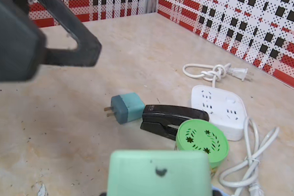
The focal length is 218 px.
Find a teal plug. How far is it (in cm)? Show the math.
Pixel: (127, 107)
Endpoints: (120, 95), (128, 121)
Apparent size = sqrt((128 - 120)^2 + (121 - 95)^2) = 27 px
Physical size: about 4.4 cm
Depth = focal length * physical size / apparent size = 218 * 4.4 / 27 = 35.5 cm
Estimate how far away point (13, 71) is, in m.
0.067
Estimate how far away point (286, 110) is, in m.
0.456
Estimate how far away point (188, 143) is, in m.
0.276
